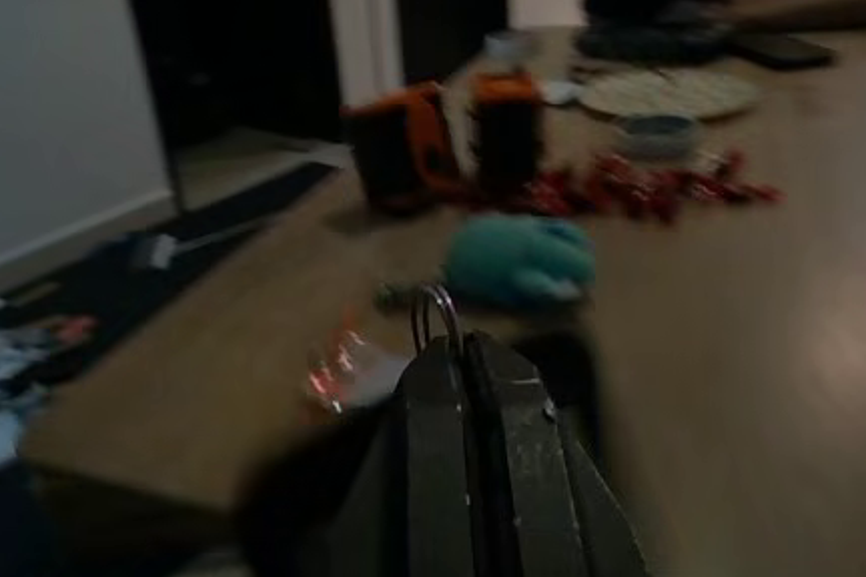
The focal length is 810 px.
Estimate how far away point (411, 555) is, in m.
0.071
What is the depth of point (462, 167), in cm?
75.3
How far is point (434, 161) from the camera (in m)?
0.684
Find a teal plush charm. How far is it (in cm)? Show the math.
Pixel: (508, 259)
Edges: (448, 257), (594, 266)
Apparent size = sqrt((594 - 448)^2 + (266 - 257)^2) = 146 px
True size: about 9.6 cm
Distance from the camera = focal length * true size / apparent size = 810 * 9.6 / 146 = 53.3 cm
